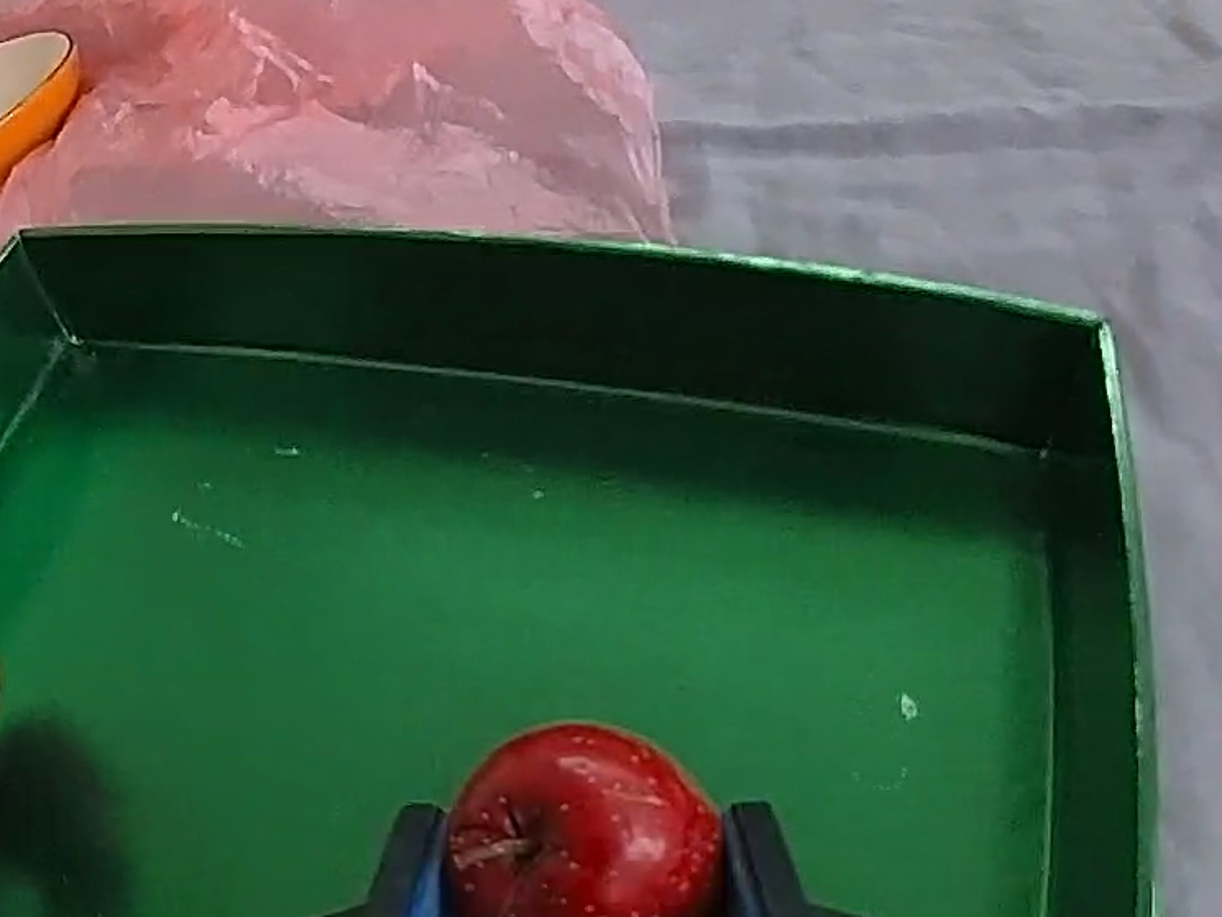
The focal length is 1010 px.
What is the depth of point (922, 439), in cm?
17.4
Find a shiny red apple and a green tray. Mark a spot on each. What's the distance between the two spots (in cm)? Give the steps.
Shiny red apple: pixel (580, 835), depth ~ 10.2 cm
Green tray: pixel (288, 516), depth ~ 17.7 cm
Difference in the image plane ~ 6.5 cm
Depth difference = 17.7 - 10.2 = 7.5 cm
Straight-line distance = sqrt(difference in the image plane**2 + depth difference**2) = sqrt(6.5**2 + 7.5**2) = 9.9 cm
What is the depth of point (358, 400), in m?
0.192
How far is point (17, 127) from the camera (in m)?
0.283
